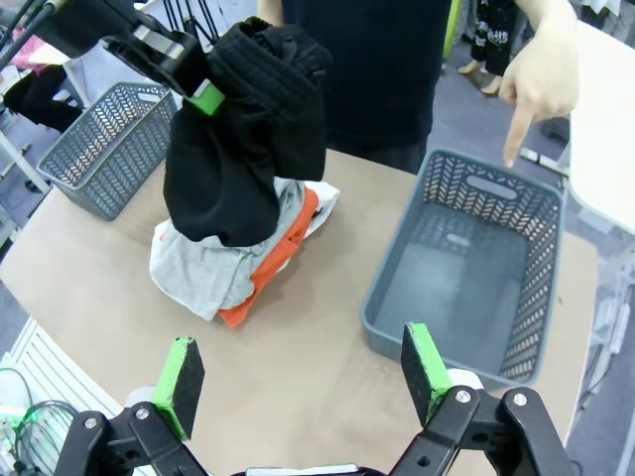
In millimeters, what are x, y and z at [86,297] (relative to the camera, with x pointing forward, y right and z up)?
(583, -436, -94)

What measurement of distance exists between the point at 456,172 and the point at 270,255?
1.021 feet

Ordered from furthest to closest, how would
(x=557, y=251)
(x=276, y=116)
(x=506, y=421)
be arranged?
(x=557, y=251), (x=276, y=116), (x=506, y=421)

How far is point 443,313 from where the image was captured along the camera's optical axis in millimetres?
511

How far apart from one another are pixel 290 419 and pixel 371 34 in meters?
0.627

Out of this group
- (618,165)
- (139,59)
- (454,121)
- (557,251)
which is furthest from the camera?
(454,121)

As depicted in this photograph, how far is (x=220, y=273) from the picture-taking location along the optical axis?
0.492 metres

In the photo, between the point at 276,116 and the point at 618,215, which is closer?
the point at 276,116

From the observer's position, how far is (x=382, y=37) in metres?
0.549

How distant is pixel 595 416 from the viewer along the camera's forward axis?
109.2 centimetres

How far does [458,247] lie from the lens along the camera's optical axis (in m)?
0.562

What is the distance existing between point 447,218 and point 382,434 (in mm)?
365

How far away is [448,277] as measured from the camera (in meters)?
0.539

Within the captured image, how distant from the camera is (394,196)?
628 mm

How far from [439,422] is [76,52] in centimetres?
26.1

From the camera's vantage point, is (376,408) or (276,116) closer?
(276,116)

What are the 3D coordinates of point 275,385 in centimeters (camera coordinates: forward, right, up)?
(48.5, -6.0, -19.5)

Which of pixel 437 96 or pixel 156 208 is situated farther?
pixel 437 96

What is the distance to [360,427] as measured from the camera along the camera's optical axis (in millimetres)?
445

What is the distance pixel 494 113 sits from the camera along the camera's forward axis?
2005mm

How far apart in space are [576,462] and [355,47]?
1666 millimetres

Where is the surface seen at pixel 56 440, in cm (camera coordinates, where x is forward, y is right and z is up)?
(56.6, -58.4, -43.2)

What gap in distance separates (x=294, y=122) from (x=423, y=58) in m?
0.457
